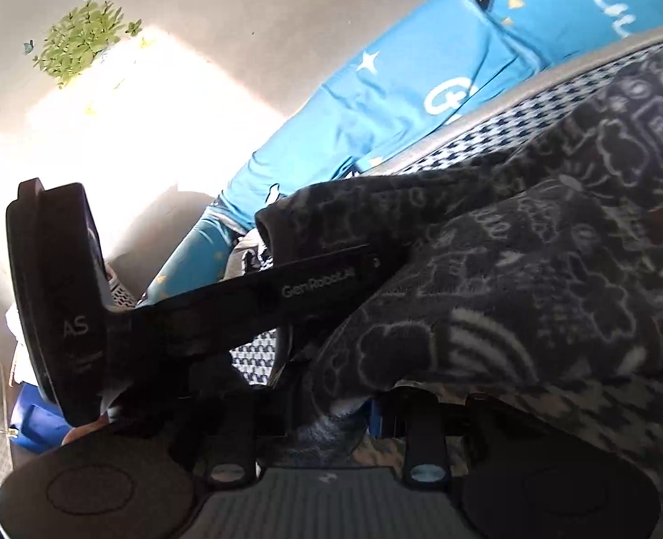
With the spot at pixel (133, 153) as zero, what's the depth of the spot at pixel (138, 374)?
-73.4cm
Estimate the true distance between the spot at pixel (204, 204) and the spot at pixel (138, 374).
92.3cm
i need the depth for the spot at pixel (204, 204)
93.4cm
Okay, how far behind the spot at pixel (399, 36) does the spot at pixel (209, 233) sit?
34.7cm
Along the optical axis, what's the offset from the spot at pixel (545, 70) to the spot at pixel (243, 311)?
-19.5cm
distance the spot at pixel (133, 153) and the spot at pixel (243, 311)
97.4cm
